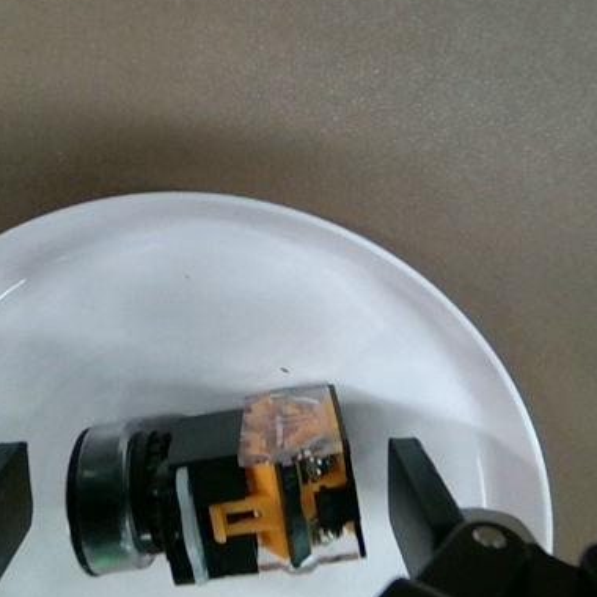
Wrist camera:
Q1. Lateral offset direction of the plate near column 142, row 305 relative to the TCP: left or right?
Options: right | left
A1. left

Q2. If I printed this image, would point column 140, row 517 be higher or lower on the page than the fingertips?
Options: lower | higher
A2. lower

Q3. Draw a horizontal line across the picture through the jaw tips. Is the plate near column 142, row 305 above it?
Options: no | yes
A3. yes

